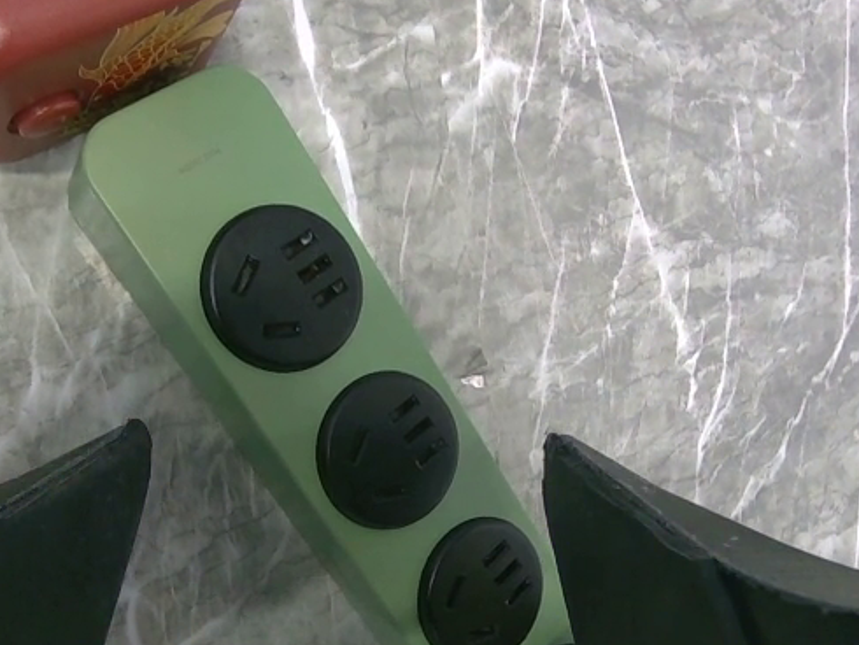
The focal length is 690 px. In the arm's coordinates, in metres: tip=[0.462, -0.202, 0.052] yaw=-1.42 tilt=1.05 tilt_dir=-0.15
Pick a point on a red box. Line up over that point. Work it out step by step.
Red box: at (39, 27)
Going straight down, the gripper lands at: (338, 445)
Offset right in the image ≈ -0.064 m
Offset up in the image ≈ 0.065 m
Image right, in the arm's axes = (cos(yaw), sin(yaw)) = (cos(-1.42), sin(-1.42)) = (0.150, -0.989)
Image up, in the arm's axes = (-sin(yaw), cos(yaw)) = (0.989, 0.150)
Move = offset right · image right + offset up · image up = -0.064 · (0.150, -0.989) + 0.065 · (0.989, 0.150) = (0.055, 0.073) m
Target = tip + move = (0.462, -0.202) + (0.055, 0.073) = (0.517, -0.129) m
Length of the move = √(0.055² + 0.073²) = 0.091 m
Already lined up (within 0.02 m)? 0.091 ≥ 0.02, so no
